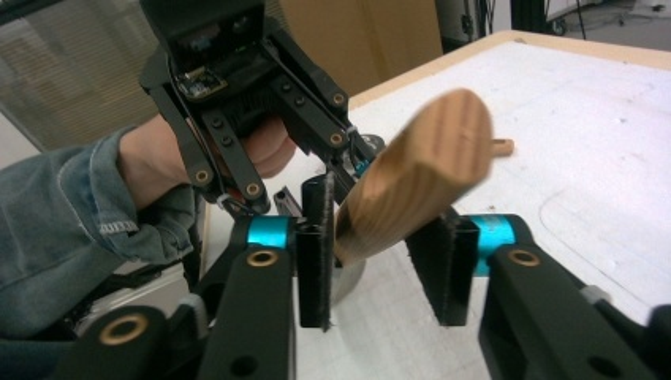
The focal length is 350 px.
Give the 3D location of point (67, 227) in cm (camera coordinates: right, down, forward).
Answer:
(-23.9, 3.4, 30.4)

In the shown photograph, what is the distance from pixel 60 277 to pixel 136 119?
238.7 cm

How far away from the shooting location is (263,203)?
0.15 meters

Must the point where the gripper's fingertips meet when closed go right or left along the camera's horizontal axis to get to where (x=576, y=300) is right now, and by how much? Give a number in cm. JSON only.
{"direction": "right", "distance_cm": 3.1}

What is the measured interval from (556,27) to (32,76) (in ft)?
10.54

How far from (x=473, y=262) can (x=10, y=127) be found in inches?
112.33

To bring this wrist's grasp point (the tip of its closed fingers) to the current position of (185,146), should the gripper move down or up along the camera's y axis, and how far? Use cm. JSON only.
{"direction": "up", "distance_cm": 2.6}

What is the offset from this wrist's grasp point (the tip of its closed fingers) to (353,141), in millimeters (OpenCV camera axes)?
(0, -30, 56)

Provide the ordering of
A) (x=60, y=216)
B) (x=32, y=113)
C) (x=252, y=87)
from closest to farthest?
1. (x=252, y=87)
2. (x=60, y=216)
3. (x=32, y=113)

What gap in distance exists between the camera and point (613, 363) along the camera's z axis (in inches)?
1.82

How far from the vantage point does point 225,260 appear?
2.94 inches

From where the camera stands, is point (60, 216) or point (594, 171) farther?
point (60, 216)

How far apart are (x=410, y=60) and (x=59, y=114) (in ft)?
7.42

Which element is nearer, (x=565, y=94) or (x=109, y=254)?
(x=109, y=254)

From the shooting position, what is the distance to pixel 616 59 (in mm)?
400

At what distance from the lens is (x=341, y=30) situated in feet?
5.60

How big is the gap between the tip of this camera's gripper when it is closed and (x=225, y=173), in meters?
0.08

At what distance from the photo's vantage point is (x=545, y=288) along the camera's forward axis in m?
0.06

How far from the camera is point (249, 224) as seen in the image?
82 mm

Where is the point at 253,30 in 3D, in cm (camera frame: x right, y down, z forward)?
(-3.9, -7.6, 16.4)

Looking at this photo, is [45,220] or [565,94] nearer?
[45,220]

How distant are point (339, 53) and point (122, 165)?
1.64 metres

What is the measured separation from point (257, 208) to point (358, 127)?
346mm

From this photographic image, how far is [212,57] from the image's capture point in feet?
0.53

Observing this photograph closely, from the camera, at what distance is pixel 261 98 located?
17.3cm

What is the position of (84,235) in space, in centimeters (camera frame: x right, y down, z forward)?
(-22.6, 4.1, 30.8)

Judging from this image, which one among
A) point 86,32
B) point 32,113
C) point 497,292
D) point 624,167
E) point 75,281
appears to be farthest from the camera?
point 32,113
